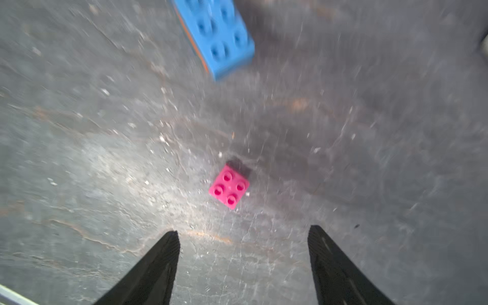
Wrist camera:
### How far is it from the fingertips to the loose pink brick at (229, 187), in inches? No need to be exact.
Roughly 3 in.

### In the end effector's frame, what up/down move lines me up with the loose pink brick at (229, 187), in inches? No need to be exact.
1 in down.

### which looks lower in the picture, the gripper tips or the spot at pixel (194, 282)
The spot at pixel (194, 282).

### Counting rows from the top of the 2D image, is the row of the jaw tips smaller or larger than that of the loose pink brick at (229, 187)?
Larger.

